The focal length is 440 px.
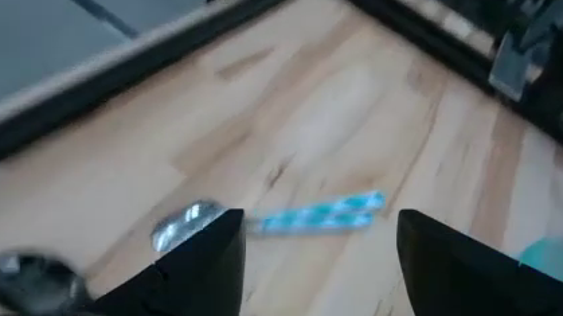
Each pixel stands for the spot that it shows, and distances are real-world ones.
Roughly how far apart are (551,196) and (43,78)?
4.662 feet

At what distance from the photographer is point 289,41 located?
50.9 centimetres

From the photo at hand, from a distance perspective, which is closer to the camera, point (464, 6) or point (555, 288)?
point (555, 288)

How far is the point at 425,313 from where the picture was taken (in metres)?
0.090

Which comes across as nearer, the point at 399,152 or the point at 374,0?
the point at 399,152

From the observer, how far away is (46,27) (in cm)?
152.6

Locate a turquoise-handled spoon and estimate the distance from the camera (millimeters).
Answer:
[298,219], 344 millimeters

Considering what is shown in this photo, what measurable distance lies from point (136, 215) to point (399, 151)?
0.899 ft

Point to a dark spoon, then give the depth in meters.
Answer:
(38,281), 0.239 meters

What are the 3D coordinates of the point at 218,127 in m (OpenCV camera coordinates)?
(-0.055, -0.027, 0.383)

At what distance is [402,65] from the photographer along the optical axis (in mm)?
569

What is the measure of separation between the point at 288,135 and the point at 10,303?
254 millimetres

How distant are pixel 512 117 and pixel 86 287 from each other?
558 mm

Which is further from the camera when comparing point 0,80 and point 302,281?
point 0,80

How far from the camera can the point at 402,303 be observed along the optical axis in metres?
0.337

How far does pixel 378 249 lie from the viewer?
14.26 inches

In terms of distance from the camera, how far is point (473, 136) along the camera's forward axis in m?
0.524

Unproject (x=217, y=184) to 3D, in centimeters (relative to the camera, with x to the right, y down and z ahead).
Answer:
(-5.1, 2.1, 34.6)

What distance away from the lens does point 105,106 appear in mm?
352
